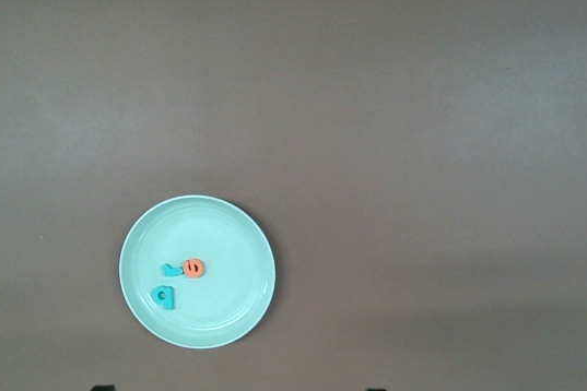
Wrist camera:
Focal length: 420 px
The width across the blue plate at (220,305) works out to 19.8 centimeters.
